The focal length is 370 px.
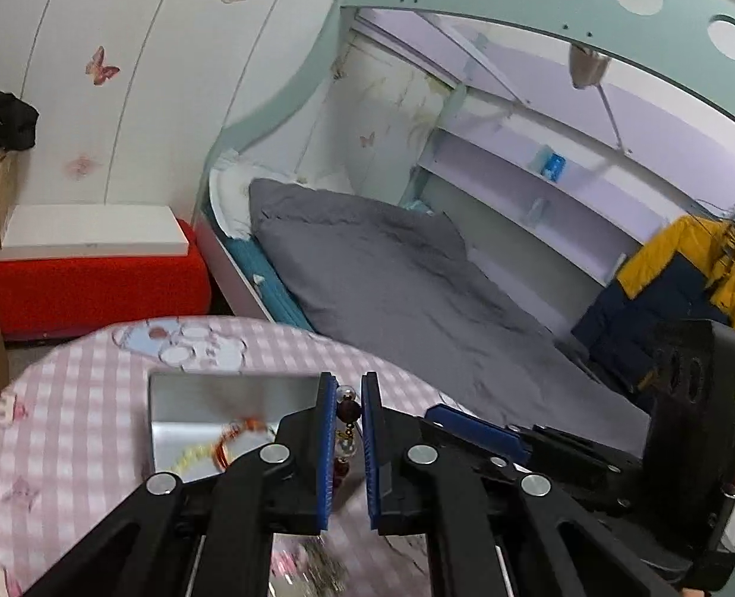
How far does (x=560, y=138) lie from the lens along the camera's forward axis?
1419 mm

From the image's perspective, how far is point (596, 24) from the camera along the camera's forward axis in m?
0.51

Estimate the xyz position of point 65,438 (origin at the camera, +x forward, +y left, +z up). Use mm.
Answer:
(183, 216, -103)

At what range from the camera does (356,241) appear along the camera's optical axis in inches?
49.77

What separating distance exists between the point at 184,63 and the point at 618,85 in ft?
5.86

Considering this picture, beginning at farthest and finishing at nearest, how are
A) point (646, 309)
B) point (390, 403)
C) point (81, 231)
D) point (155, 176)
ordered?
point (155, 176) > point (646, 309) > point (81, 231) > point (390, 403)

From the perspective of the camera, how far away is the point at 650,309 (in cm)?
99.5

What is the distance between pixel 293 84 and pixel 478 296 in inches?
41.83

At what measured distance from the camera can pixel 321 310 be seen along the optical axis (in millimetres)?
916

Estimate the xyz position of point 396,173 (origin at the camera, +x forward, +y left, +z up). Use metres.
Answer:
(1.865, -0.155, 0.659)

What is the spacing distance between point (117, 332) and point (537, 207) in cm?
156.7

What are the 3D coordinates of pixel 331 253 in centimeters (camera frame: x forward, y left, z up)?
(111.7, 11.0, 13.7)

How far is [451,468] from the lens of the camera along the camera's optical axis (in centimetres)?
7.4

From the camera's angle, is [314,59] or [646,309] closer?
[646,309]

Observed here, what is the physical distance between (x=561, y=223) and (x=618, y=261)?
316mm

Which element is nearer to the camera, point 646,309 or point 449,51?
point 646,309

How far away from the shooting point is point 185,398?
0.23 m

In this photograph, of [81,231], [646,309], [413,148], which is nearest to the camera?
[81,231]

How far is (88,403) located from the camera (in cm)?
21.8

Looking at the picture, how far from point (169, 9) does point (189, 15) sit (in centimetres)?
7.7

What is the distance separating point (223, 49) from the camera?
3.204 feet

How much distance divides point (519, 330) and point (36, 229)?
63.00 inches

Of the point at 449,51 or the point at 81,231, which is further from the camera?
the point at 449,51
